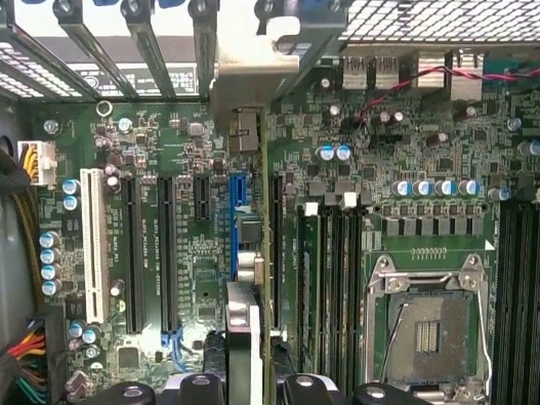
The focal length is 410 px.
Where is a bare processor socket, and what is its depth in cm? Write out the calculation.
Location: (431, 332)
Opposite edges: (426, 271), (426, 386)
Span in the image = 386 - 271 = 115 px
Physical span ~ 7.3 cm
Distance from the camera = focal length * physical span / span in the image = 410 * 7.3 / 115 = 26.0 cm
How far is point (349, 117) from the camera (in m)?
0.22
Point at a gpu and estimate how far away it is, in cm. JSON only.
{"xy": [243, 343], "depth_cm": 13.2}
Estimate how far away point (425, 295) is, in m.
0.24
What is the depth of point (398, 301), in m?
0.24
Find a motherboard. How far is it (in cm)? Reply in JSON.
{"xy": [174, 136], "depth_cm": 23.2}
